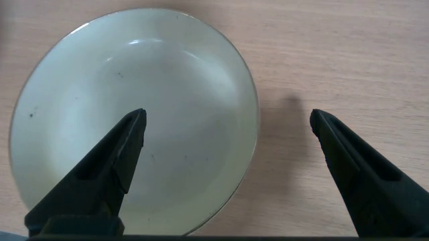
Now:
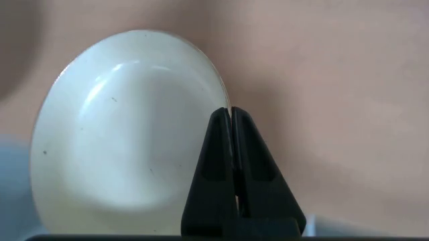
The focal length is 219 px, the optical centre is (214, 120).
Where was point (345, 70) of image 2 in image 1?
[337, 108]
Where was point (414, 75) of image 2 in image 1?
[406, 113]
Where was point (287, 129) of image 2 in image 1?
[280, 180]
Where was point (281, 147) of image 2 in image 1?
[275, 203]
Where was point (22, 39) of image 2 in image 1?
out of view
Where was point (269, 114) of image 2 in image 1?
[259, 162]
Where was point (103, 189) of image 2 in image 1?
out of view
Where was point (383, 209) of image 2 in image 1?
out of view
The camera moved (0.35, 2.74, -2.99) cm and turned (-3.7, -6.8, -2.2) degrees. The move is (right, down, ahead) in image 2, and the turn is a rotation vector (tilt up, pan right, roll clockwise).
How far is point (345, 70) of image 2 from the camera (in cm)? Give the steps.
Same point in image 1: (337, 108)
Lens distortion: small
Without the rotation = (337, 108) rotated by (3.7, 6.8, 2.2) degrees = (375, 98)
Shift in x = 375 - 345 = 30 px
Pixels from centre = 375 - 214 = 161 px
Depth = (focal length × move right - pixels from centre × move ahead) / shift = (219 × 0.35 - 161 × (-2.99)) / 30 = (76.65 - (-481.39)) / 30 = 558.04 / 30 = 18.6 cm
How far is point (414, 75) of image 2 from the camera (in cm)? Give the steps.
Same point in image 1: (406, 113)
Lens distortion: small
Without the rotation = (406, 113) rotated by (3.7, 6.8, 2.2) degrees = (459, 106)
Shift in x = 459 - 414 = 45 px
Pixels from centre = 459 - 214 = 245 px
Depth = (focal length × move right - pixels from centre × move ahead) / shift = (219 × 0.35 - 245 × (-2.99)) / 45 = (76.65 - (-732.55)) / 45 = 809.2 / 45 = 18.0 cm
